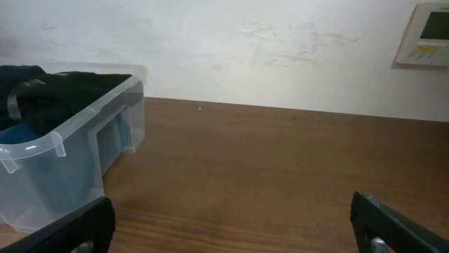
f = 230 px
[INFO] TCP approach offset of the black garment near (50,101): 17.2 cm
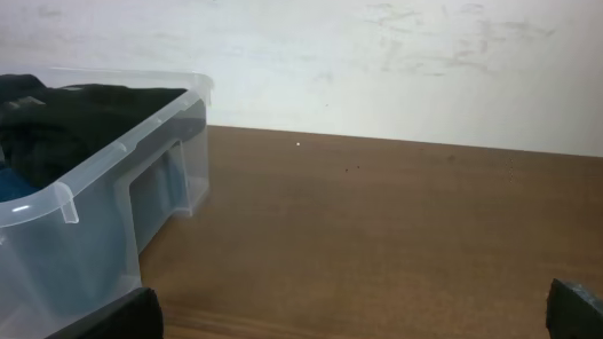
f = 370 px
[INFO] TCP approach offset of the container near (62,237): 12.1 cm
